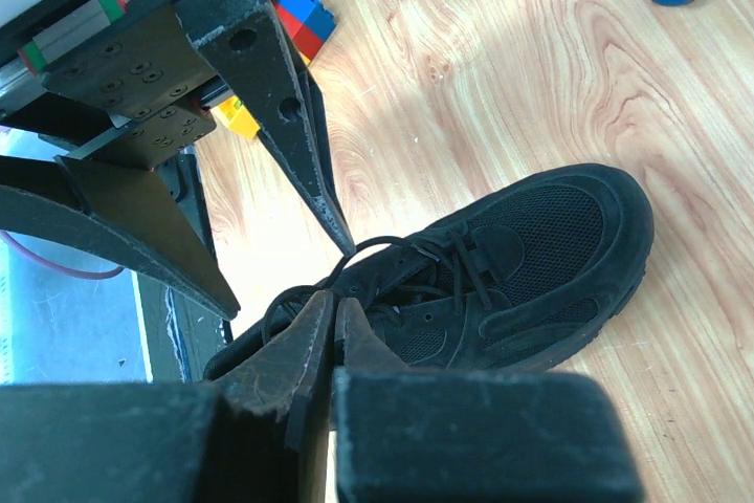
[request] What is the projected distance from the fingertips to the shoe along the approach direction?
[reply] Approx. 4.6 centimetres
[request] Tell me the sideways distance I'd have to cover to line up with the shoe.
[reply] Right 7.6 centimetres
